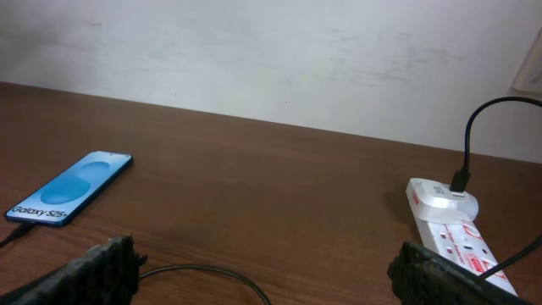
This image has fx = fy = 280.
Laterally, the phone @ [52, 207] lies away from the gripper tips by twenty-seven centimetres left.
Only counting the approach direction, the phone is forward of the fingertip plane by twenty centimetres.
